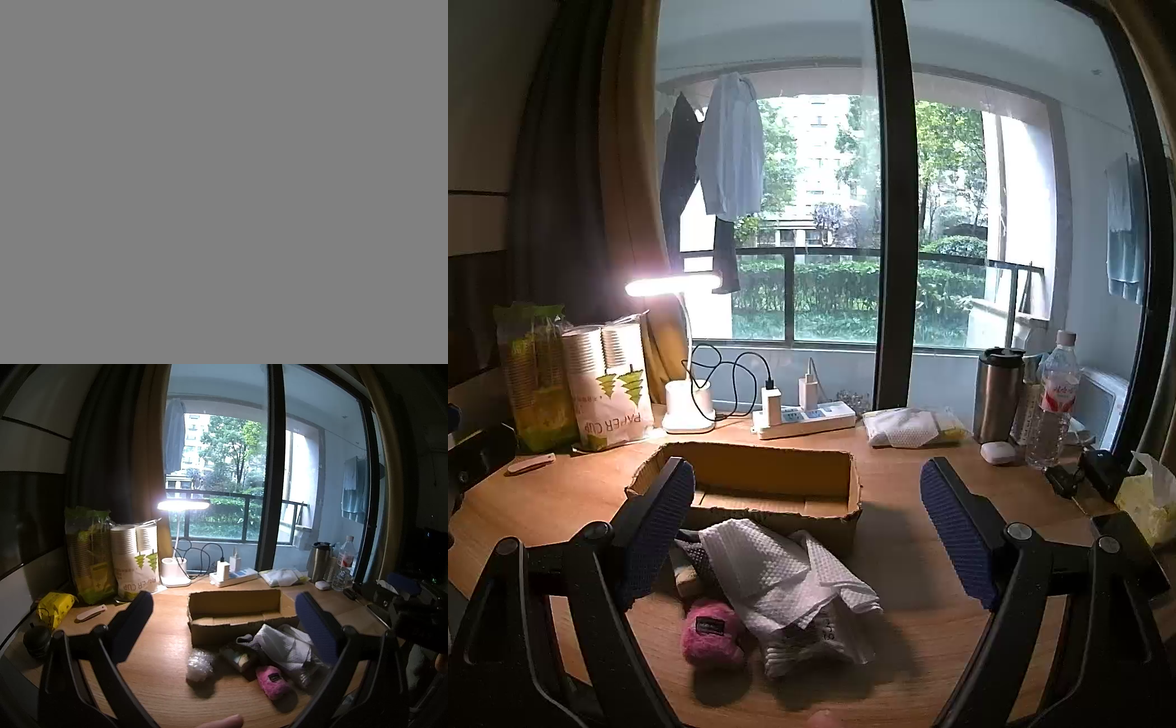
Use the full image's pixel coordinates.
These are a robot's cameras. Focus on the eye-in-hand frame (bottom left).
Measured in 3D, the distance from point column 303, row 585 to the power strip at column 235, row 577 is 0.288 meters.
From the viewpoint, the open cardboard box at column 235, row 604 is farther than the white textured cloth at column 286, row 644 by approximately 0.172 meters.
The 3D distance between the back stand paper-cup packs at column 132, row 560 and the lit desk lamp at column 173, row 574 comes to 0.198 meters.
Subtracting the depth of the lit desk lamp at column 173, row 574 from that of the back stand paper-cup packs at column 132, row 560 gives -0.173 meters.
